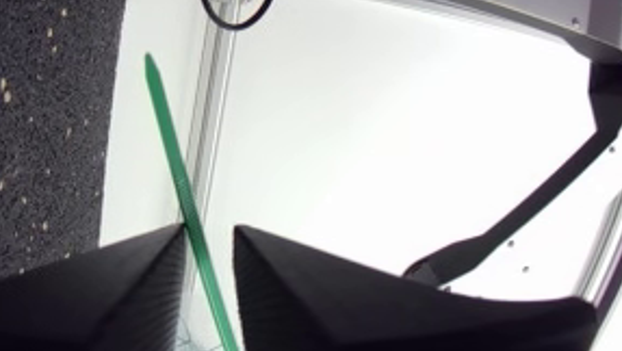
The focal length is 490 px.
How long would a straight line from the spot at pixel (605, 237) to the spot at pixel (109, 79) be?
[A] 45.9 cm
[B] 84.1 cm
B
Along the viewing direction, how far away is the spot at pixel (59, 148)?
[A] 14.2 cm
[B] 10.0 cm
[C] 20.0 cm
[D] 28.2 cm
D
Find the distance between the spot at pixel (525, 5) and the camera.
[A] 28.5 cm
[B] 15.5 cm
A
